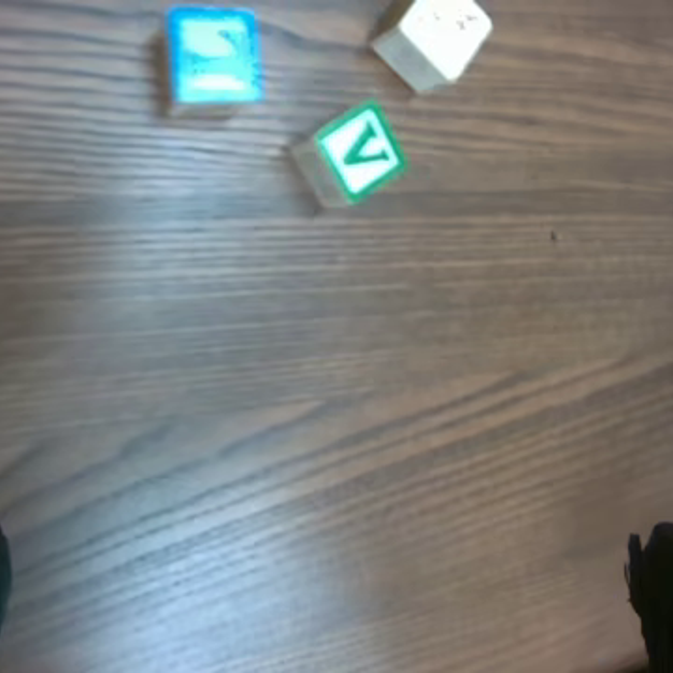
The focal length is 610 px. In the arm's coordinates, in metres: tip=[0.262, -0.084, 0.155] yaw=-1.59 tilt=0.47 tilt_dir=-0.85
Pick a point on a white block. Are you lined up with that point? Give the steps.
White block: at (429, 45)
Going straight down, the gripper lands at: (171, 365)
Error right in the image ≈ 0.097 m
Error up in the image ≈ 0.125 m
Image right, in the arm's axes = (cos(yaw), sin(yaw)) = (cos(-1.59), sin(-1.59)) = (-0.019, -1.000)
Image up, in the arm's axes = (-sin(yaw), cos(yaw)) = (1.000, -0.019)
Move = error right × image right + error up × image up = 0.097 × (-0.019, -1.000) + 0.125 × (1.000, -0.019) = (0.123, -0.099) m
New position = tip + move = (0.262, -0.084) + (0.123, -0.099) = (0.385, -0.183) m
Length of the move = √(0.123² + (-0.099)²) = 0.158 m
Lined up (within 0.02 m)? 0.158 ≥ 0.02, so no
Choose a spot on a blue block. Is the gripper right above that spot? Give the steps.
Blue block: at (215, 68)
Going straight down, the gripper lands at: (171, 365)
Error right in the image ≈ 0.014 m
Error up in the image ≈ 0.108 m
Image right, in the arm's axes = (cos(yaw), sin(yaw)) = (cos(-1.59), sin(-1.59)) = (-0.019, -1.000)
Image up, in the arm's axes = (-sin(yaw), cos(yaw)) = (1.000, -0.019)
Move = error right × image right + error up × image up = 0.014 × (-0.019, -1.000) + 0.108 × (1.000, -0.019) = (0.108, -0.016) m
New position = tip + move = (0.262, -0.084) + (0.108, -0.016) = (0.370, -0.100) m
Length of the move = √(0.108² + (-0.016)²) = 0.109 m
Lined up (within 0.02 m)? 0.109 ≥ 0.02, so no
